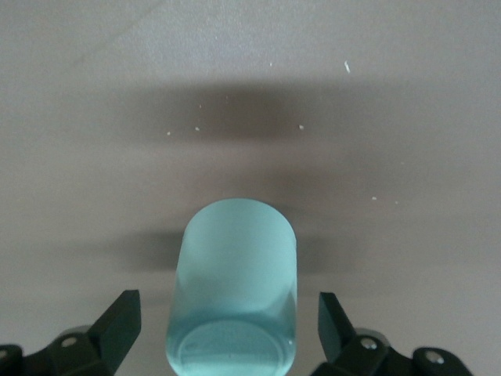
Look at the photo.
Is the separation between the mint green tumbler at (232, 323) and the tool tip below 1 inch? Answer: No
